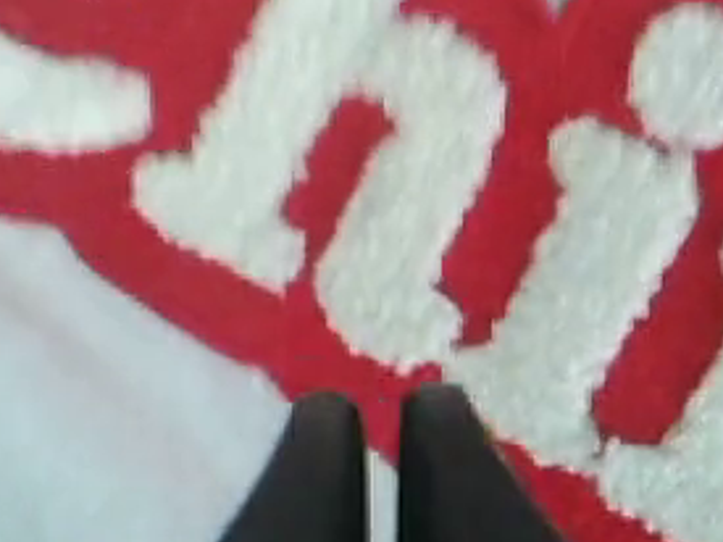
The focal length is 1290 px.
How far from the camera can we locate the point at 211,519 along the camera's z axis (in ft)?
0.662

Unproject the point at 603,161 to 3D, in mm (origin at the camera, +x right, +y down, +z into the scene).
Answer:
(35, -16, 184)

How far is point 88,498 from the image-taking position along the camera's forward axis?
0.205 m

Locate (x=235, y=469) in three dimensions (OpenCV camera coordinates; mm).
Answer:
(-19, 30, 200)

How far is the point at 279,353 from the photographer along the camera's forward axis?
7.79 inches

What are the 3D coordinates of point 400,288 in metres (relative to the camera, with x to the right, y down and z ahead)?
(0.006, 0.002, 0.193)

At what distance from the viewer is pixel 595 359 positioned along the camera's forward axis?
0.613ft

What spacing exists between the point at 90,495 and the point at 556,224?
8.3 cm

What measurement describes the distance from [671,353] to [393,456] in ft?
0.296

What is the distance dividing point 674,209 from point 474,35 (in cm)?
3.8

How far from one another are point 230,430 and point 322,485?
10.3 cm

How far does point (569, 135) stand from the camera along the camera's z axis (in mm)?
185

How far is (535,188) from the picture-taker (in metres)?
0.187

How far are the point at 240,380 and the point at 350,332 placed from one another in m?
0.019

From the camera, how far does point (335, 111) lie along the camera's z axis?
0.193 meters

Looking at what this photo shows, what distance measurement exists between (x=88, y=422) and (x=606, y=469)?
0.079 m

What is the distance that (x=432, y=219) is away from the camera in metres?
0.191

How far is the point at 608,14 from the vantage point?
182 mm
